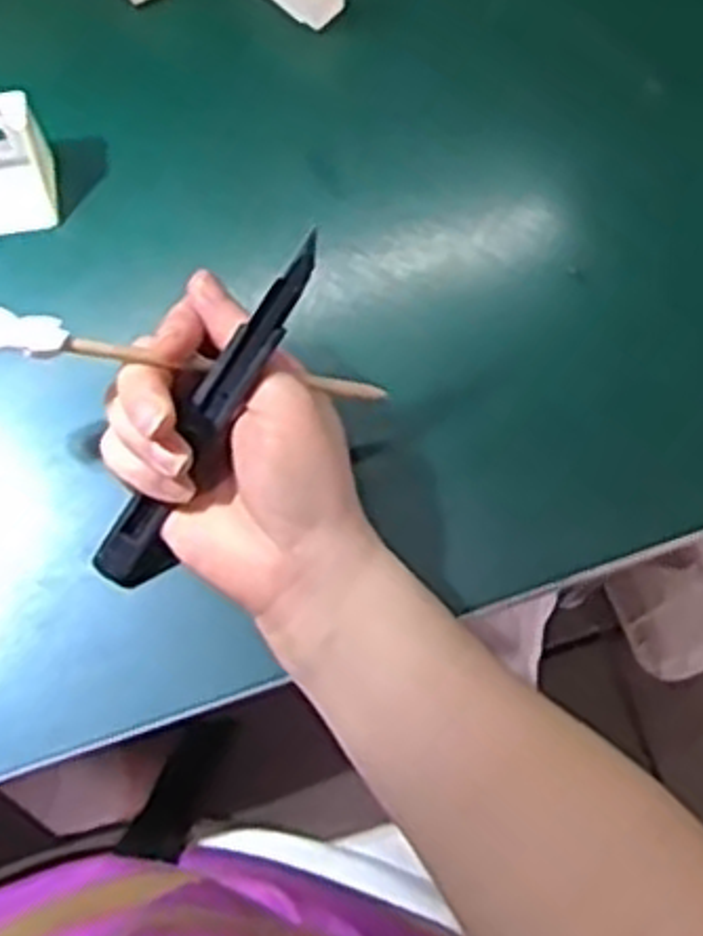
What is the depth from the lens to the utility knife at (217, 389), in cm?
43.3
